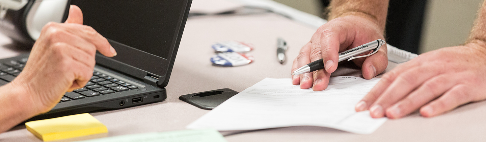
(1) Edge to edge, how wide is the silver pen at x=343, y=56? In millimetres, please. Leave out the unit.
Solution: 10
(2) Q: distance between the silver pen at x=343, y=56 and the red white and blue pin at x=231, y=59? In millimetres, please. Leave out the unit.
Solution: 220
(3) From the camera, how far is the white paper document at x=295, y=107? In millimetres, please. Leave out the unit.
Solution: 694
(4) Guess how far the pen clip at x=372, y=53 is from the lens. In millimetres, please. Leave out the unit.
Solution: 834
